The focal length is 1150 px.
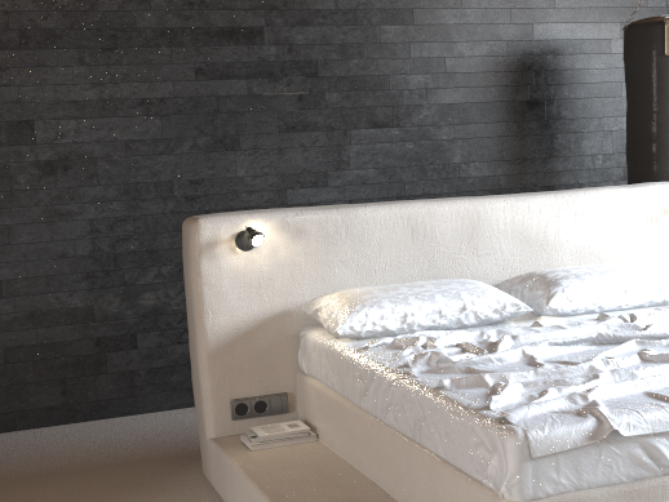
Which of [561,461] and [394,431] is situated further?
[394,431]

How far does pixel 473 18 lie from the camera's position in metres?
6.56

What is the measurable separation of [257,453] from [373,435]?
2.14 ft

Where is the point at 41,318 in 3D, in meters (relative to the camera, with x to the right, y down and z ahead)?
(-1.48, 0.34, 5.88)

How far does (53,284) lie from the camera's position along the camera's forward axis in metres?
5.89

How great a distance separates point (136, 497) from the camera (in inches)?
183

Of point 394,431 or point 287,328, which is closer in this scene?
point 394,431

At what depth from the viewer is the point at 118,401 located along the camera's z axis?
19.8ft

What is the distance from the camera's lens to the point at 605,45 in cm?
687

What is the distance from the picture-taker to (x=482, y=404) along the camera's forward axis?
3269 mm

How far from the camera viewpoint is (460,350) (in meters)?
4.07

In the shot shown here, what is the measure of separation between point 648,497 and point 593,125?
4127mm

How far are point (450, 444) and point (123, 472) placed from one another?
2.14 meters

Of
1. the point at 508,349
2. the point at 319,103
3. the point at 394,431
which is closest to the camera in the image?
the point at 394,431

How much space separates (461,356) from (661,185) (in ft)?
6.59

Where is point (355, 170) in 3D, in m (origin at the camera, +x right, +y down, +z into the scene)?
(0.12, -0.44, 6.39)

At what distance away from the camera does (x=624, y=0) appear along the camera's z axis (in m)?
6.89

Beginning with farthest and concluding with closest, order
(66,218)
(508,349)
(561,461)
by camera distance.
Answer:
1. (66,218)
2. (508,349)
3. (561,461)

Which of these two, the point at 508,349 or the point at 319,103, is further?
the point at 319,103

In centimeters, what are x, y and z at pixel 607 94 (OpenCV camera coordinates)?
(165, -94, 691)

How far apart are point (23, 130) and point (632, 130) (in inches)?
126

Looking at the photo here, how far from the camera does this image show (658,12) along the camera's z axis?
6.98 metres

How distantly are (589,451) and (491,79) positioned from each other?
392cm
